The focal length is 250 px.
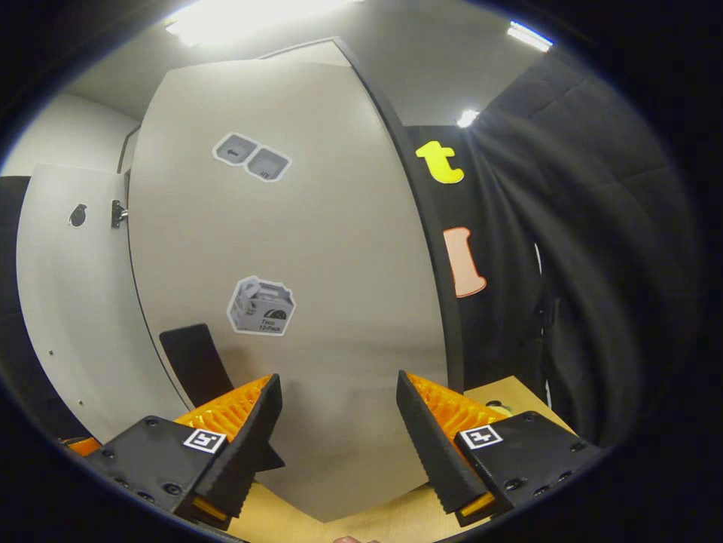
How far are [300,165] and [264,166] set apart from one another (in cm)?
3.3

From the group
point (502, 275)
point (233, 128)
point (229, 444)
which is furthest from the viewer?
point (502, 275)

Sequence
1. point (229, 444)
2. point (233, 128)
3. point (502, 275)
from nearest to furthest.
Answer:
point (229, 444) < point (233, 128) < point (502, 275)

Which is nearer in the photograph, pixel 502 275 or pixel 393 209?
pixel 393 209

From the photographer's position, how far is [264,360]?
0.185 metres

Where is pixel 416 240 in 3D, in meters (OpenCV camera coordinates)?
(0.051, -0.032, 0.214)

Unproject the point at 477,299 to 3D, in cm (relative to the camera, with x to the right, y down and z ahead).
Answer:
(49.9, 12.9, 93.6)

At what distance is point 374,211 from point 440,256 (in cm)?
7.6

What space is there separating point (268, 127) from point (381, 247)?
0.588ft

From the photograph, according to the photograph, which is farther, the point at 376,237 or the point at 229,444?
the point at 376,237

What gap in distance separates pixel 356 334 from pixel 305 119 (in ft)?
0.809

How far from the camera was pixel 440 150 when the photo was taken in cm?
101.9

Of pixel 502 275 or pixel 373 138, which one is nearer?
pixel 373 138

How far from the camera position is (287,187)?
0.192 metres

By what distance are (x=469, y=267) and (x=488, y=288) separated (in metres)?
0.149

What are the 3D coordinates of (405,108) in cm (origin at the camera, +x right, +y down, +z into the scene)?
(28.5, -105.3, 106.0)

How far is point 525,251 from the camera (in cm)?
87.3

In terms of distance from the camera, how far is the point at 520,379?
83.3 cm

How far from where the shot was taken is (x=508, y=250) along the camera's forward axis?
36.50 inches

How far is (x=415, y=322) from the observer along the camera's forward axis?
0.701 feet

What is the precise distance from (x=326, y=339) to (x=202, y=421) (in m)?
0.136

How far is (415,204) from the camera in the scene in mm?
216

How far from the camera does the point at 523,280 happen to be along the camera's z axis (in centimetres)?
87.8
